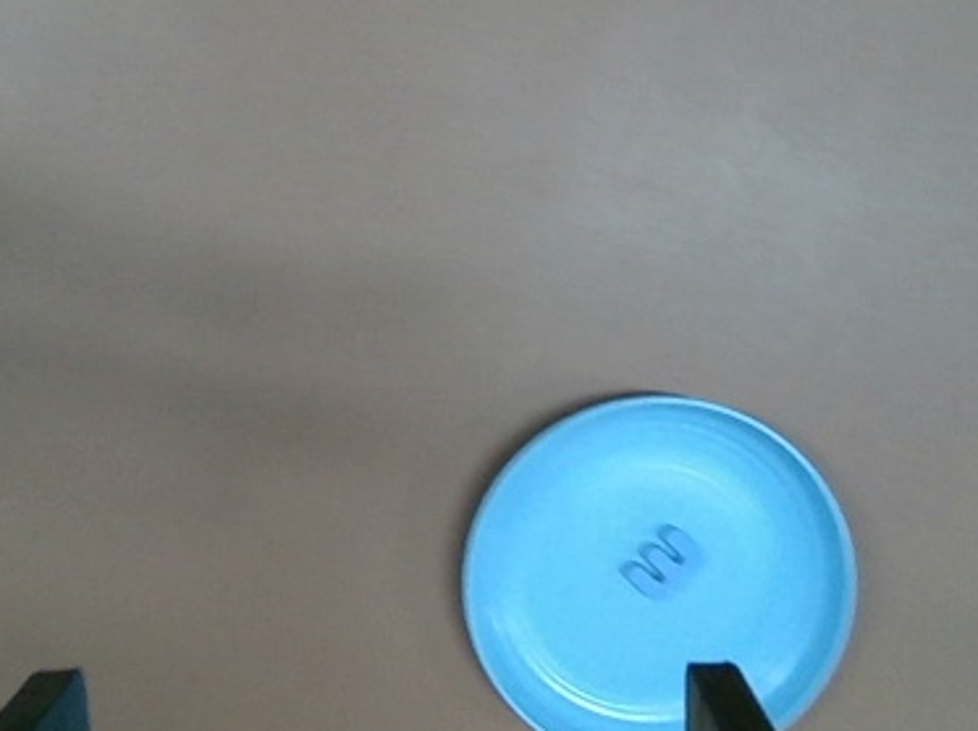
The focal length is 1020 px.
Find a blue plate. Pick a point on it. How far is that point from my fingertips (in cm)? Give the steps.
Where the fingertips would meet: at (389, 679), depth ≈ 16.4 cm
Blue plate: at (656, 535), depth ≈ 53.1 cm
Ahead = object depth − fingertip depth = 53.1 − 16.4 = 36.7 cm
Right of the fingertips ≈ 11.5 cm
Down from the fingertips ≈ 5.8 cm
Distance = √(ahead² + right² + down²) = √(36.7² + 11.5² + 5.8²) = 38.9 cm
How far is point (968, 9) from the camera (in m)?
0.506
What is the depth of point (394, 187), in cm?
52.5
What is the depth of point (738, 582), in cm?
53.1
